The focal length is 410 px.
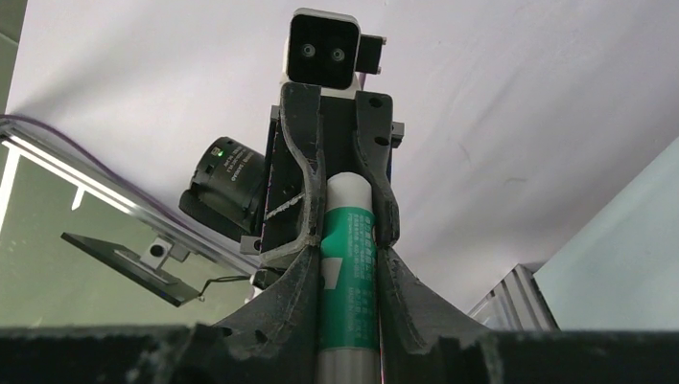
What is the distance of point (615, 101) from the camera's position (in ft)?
1.96

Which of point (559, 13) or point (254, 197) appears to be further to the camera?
point (559, 13)

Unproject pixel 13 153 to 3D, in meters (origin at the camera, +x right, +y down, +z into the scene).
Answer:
(-0.705, -0.082, 0.907)

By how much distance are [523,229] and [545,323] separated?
17.1cm

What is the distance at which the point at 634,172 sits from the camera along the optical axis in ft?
2.08

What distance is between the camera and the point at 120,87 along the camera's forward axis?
697 millimetres

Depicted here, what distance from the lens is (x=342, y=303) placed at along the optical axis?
119 millimetres

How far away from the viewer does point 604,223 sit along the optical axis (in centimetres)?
59.6

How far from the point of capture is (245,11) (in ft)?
2.04

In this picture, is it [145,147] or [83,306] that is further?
[83,306]

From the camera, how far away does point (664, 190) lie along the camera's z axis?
0.53m

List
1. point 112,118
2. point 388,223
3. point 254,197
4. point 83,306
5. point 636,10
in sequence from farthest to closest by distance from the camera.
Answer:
point 83,306
point 112,118
point 636,10
point 254,197
point 388,223

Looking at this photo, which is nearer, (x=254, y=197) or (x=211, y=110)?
(x=254, y=197)

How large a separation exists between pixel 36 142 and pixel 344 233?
816mm

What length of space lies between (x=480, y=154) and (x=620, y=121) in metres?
0.21

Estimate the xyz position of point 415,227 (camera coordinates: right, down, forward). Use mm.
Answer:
(135, 63, 726)

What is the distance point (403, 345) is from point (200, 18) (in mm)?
666

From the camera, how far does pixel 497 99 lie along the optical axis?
0.62 metres

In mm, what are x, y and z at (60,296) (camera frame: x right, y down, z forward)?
(-740, 278, 1097)

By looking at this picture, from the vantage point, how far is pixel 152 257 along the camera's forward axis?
764 millimetres

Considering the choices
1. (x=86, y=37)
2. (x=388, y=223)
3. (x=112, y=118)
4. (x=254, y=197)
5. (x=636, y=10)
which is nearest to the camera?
(x=388, y=223)

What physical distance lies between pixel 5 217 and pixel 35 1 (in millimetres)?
603

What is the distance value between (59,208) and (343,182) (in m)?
0.90
